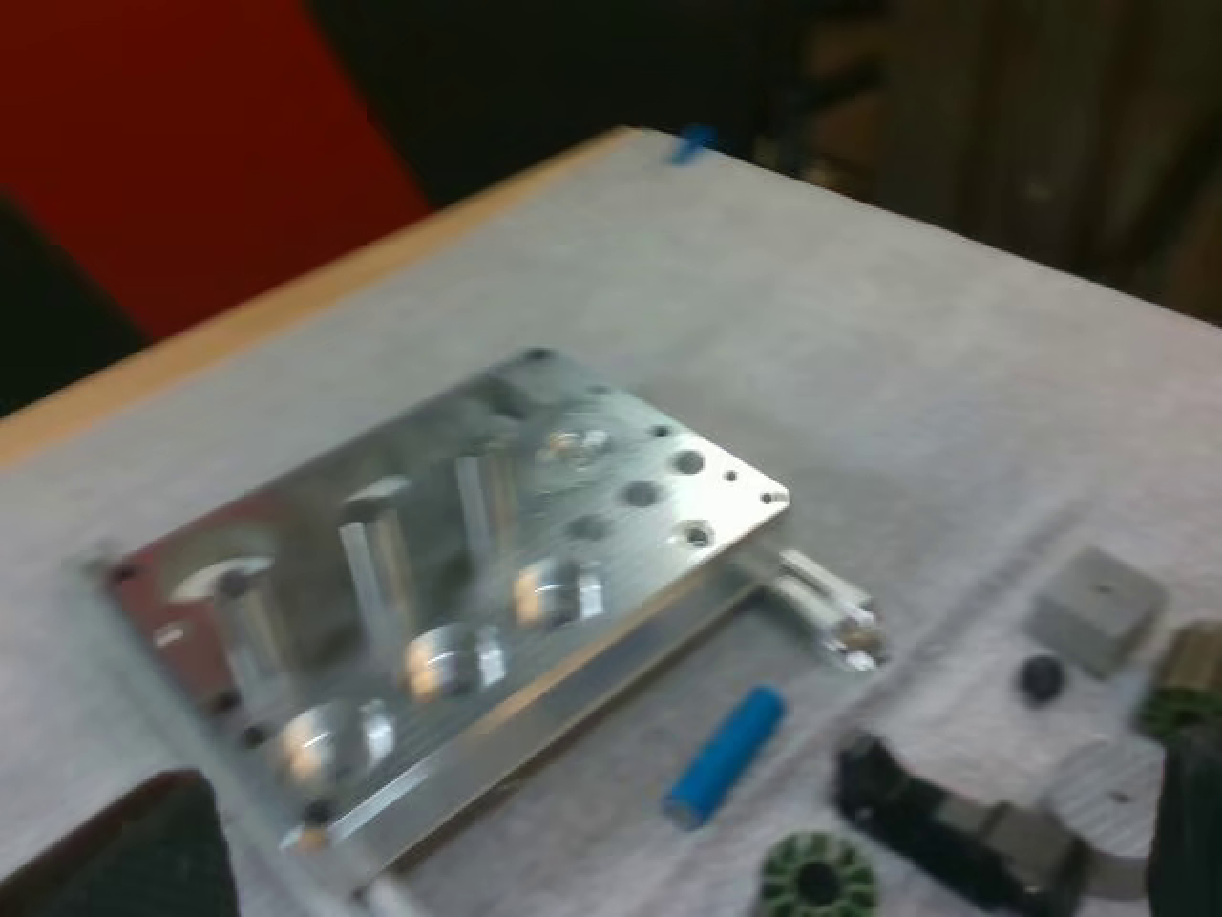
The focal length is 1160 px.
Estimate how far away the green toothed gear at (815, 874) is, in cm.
37.6
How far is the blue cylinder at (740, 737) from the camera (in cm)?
46.7
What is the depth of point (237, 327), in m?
0.719
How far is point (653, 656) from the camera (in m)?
0.467
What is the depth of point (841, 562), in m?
0.538
